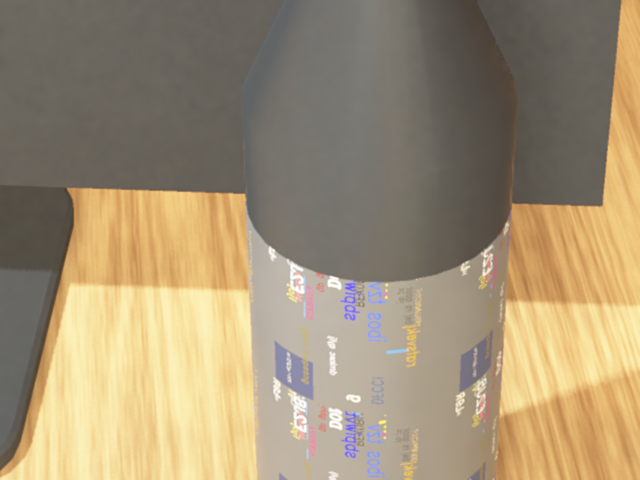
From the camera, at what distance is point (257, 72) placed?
0.59 meters

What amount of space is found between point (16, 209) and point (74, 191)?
3.2 centimetres

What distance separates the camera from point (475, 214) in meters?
0.60

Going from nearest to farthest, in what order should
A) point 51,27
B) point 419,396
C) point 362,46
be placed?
point 362,46, point 419,396, point 51,27

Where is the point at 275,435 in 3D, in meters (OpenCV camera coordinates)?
(-0.013, 0.059, 0.658)

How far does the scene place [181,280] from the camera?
0.83 m

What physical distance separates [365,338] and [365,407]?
0.03 meters

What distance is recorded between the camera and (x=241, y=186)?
0.75 m

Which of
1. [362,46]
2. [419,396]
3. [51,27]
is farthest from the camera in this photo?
[51,27]

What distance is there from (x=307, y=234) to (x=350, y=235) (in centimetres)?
1.3

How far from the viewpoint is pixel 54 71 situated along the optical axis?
28.62 inches

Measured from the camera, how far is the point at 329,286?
1.977 feet

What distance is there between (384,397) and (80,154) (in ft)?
0.57

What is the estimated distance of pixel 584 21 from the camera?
700 millimetres

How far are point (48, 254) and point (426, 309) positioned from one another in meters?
0.26

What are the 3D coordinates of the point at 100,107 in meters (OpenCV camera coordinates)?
(-0.073, -0.044, 0.735)

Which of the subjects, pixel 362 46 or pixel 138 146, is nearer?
pixel 362 46

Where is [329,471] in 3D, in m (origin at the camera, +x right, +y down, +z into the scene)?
(0.003, 0.068, 0.649)

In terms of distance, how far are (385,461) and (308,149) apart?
112 millimetres

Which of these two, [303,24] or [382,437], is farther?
[382,437]

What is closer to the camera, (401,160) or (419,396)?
(401,160)

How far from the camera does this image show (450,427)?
2.106ft

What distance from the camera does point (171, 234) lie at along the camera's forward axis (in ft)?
2.79
